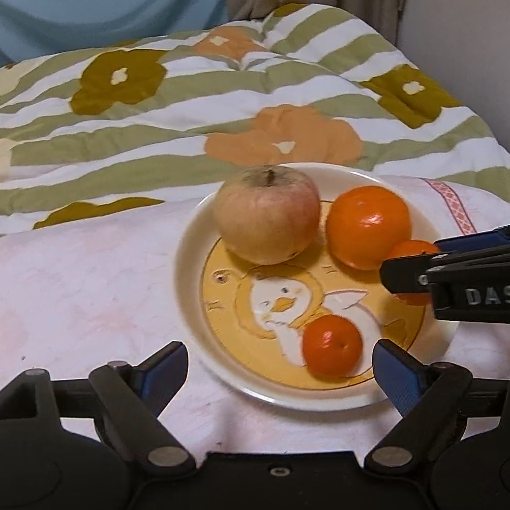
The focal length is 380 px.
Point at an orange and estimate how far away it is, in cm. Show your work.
Location: (369, 219)
Edges: (333, 256), (397, 195)
Apparent span = sqrt((397 - 333)**2 + (256 - 195)**2) = 88 px
Real span ~ 6.2 cm
Distance from the camera = focal length * real span / apparent span = 380 * 6.2 / 88 = 26.8 cm
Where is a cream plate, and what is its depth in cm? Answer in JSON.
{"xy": [245, 313], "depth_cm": 25.5}
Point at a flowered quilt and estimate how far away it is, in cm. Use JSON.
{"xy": [92, 132], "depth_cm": 67.9}
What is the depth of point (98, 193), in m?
0.60
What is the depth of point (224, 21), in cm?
121.9
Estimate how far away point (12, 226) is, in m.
0.57
